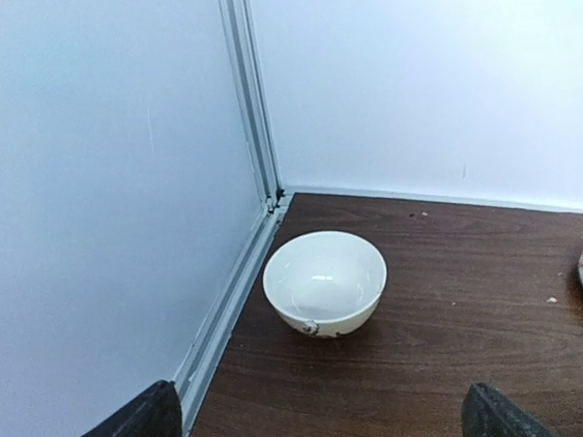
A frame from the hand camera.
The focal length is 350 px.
| the white bowl at (x=324, y=279) horizontal offset from tool tip | 0.2 cm right |
| gripper advance needed to reach the white bowl at (x=324, y=279) | 26.1 cm |
